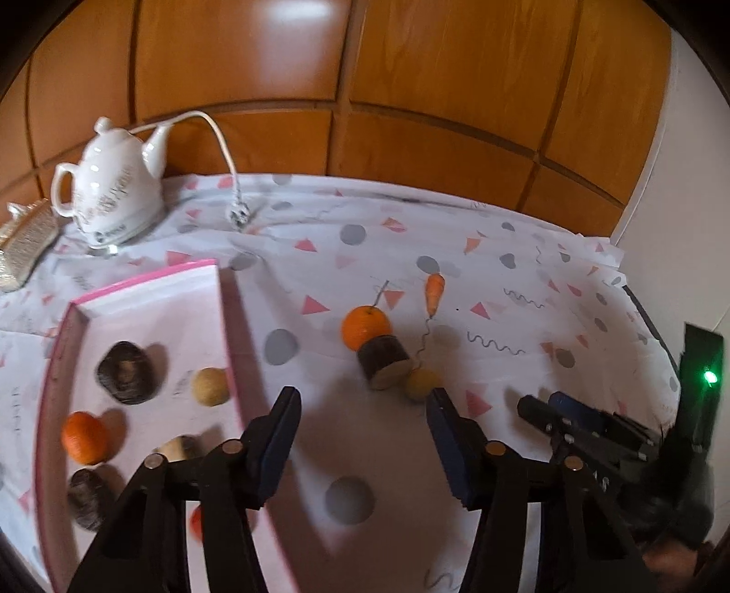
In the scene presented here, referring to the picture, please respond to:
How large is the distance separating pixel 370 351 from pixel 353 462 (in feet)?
0.257

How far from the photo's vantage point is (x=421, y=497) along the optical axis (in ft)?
0.498

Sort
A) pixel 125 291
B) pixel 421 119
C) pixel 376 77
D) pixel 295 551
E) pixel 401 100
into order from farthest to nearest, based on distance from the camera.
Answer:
pixel 421 119, pixel 401 100, pixel 376 77, pixel 125 291, pixel 295 551

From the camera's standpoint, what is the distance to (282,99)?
1.074ft

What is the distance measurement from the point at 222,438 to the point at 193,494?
108mm

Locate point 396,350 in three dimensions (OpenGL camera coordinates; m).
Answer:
(0.025, -0.024, -0.198)

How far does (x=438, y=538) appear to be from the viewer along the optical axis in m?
0.131

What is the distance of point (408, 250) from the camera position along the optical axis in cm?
35.1

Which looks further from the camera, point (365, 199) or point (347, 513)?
point (365, 199)

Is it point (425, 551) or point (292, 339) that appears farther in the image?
point (292, 339)

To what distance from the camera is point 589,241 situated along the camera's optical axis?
47.1cm

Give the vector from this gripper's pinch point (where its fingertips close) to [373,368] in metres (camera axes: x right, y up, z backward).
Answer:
(0.008, -0.001, -0.062)

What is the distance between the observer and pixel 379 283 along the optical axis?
303 mm

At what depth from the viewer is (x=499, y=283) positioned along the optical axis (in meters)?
0.348

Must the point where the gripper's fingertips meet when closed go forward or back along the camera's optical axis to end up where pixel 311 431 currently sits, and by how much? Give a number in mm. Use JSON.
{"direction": "forward", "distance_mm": 43}

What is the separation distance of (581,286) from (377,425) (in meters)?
0.464

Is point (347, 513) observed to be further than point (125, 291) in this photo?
No

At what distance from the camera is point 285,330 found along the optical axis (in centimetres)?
21.8

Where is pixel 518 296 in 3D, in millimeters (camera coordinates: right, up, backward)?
(211, 28, -337)

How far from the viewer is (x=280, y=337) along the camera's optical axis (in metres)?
0.213

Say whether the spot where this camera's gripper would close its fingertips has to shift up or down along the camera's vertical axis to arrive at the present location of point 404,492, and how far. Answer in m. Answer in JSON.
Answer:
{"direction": "down", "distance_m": 0.078}

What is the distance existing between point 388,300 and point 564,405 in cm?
19.9

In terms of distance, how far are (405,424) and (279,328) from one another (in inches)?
4.84

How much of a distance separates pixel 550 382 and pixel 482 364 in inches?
3.45

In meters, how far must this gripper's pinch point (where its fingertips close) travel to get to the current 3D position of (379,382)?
0.069

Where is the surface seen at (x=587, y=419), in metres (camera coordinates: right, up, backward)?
(0.179, -0.081, -0.158)

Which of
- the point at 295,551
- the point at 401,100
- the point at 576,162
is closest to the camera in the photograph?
the point at 295,551
